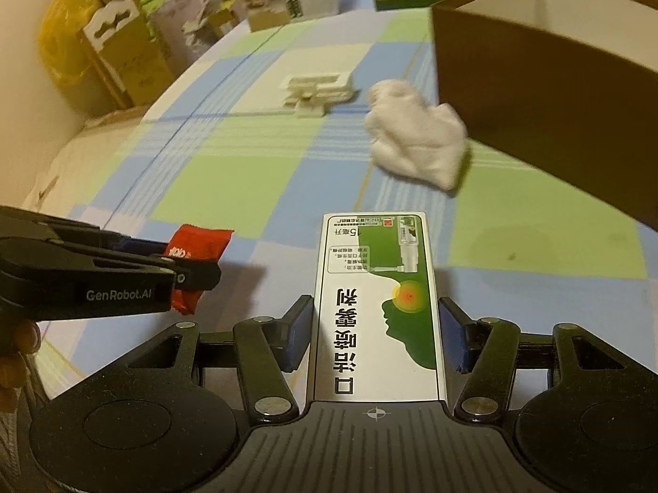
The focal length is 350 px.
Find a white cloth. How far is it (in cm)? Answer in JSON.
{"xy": [417, 139], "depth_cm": 25.3}
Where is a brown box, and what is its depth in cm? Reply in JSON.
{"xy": [619, 94], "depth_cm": 17.1}
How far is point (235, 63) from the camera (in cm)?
50.9
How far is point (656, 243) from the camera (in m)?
0.203
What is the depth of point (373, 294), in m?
0.138
